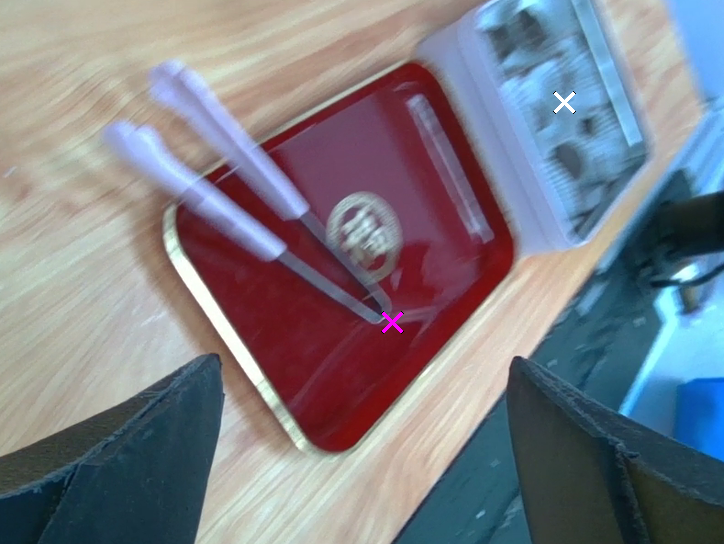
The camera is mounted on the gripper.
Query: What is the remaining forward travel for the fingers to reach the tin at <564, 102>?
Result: 14.4 in
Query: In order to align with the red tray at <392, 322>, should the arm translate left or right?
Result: right
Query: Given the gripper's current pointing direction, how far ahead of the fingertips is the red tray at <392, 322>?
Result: 6.0 in
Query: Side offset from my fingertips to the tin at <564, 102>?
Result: right 6.4 in
